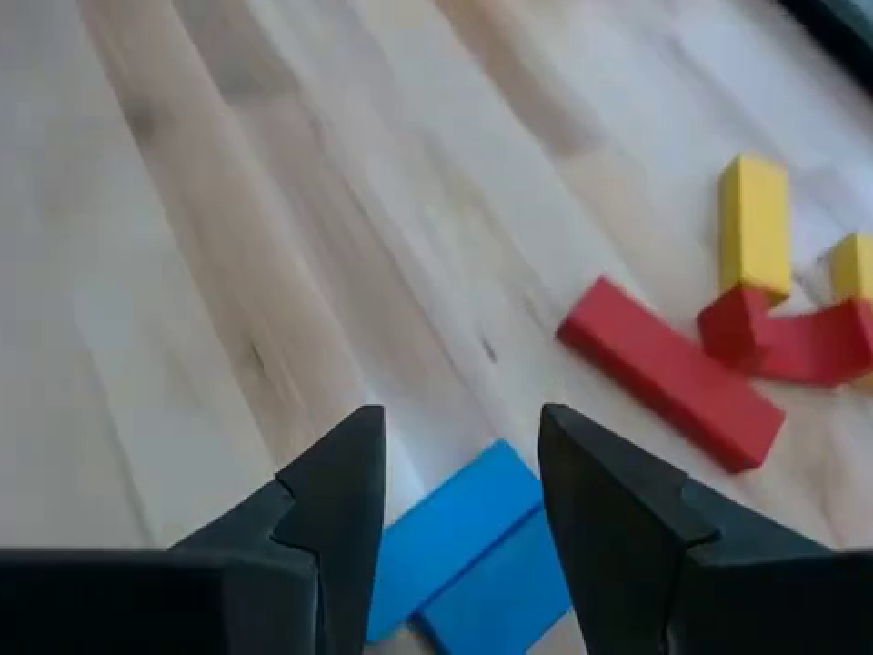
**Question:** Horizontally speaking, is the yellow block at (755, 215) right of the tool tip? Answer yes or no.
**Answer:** Yes

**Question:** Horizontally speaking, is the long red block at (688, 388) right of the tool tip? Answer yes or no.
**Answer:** Yes

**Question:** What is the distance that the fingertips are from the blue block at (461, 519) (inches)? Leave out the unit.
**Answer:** 3.7

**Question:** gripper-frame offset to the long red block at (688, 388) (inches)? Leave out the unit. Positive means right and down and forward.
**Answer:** [3.9, 1.8, 4.4]

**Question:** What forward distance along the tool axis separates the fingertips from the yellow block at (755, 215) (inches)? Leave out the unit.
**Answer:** 7.1

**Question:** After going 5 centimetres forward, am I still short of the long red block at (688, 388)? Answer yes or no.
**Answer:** Yes

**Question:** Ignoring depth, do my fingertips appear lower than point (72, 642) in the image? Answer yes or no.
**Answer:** No

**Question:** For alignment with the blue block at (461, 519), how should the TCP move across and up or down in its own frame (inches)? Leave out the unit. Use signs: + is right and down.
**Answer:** [0.3, 2.7]

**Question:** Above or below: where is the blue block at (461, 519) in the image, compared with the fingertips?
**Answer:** Below

